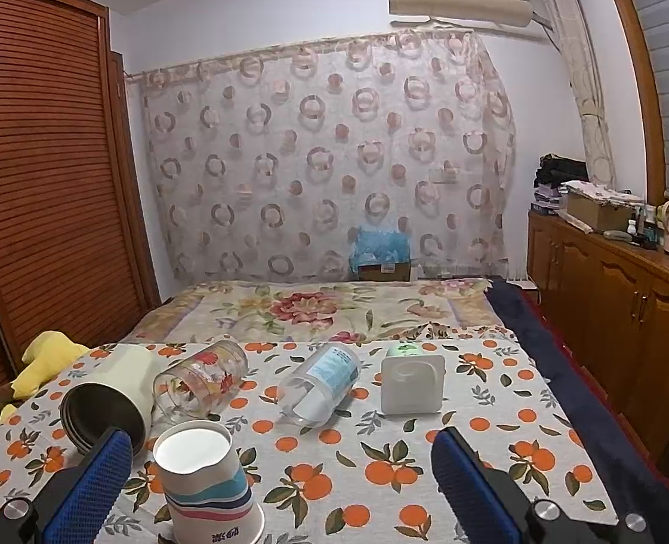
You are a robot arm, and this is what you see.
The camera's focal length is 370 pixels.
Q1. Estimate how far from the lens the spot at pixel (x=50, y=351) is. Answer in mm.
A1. Looking through the camera, the spot at pixel (x=50, y=351) is about 584 mm away.

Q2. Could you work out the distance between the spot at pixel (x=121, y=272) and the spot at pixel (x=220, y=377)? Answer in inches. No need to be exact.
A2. The distance separating the spot at pixel (x=121, y=272) and the spot at pixel (x=220, y=377) is roughly 46 in.

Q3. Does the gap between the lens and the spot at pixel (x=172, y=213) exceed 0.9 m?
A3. yes

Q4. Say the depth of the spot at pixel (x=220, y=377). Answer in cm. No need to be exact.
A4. Seen from the camera, the spot at pixel (x=220, y=377) lies at a depth of 36 cm.

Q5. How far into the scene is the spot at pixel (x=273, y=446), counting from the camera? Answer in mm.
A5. The spot at pixel (x=273, y=446) has a depth from the camera of 306 mm.

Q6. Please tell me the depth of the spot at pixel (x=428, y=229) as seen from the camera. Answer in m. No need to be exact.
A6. The camera sees the spot at pixel (x=428, y=229) at a depth of 2.18 m.

